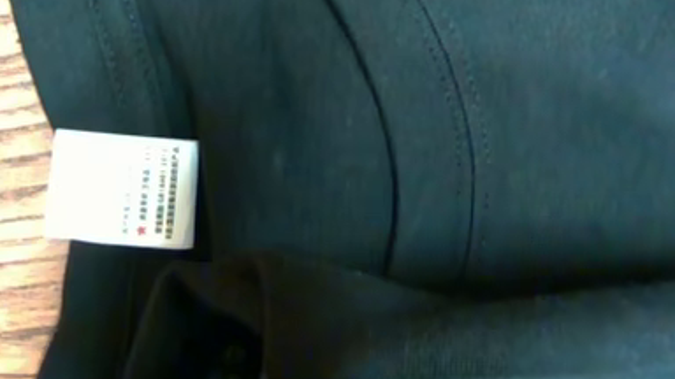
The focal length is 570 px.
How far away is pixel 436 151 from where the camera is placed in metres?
0.147

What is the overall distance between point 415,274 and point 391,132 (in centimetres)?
3.7

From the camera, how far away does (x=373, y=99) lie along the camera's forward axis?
0.473ft

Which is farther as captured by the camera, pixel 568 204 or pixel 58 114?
pixel 568 204

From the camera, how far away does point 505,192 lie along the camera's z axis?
0.151 m

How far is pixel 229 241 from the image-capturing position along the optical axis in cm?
14.0

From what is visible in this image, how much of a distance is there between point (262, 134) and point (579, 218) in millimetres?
85

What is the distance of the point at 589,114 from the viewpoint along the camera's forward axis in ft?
0.501

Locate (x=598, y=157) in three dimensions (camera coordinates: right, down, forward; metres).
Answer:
(0.067, -0.009, 0.154)

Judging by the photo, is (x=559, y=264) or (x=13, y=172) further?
(x=559, y=264)

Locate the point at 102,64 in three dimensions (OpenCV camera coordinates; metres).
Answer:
(-0.057, -0.030, 0.132)

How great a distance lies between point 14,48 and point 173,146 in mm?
46

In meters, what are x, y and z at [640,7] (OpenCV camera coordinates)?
(0.078, -0.047, 0.151)

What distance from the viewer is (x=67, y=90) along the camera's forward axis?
0.132 m

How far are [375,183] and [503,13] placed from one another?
0.055 metres

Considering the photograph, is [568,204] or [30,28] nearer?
[30,28]

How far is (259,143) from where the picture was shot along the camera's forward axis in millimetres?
140

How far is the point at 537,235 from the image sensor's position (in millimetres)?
153

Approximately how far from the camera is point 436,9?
0.471 feet

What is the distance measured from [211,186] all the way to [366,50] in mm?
51
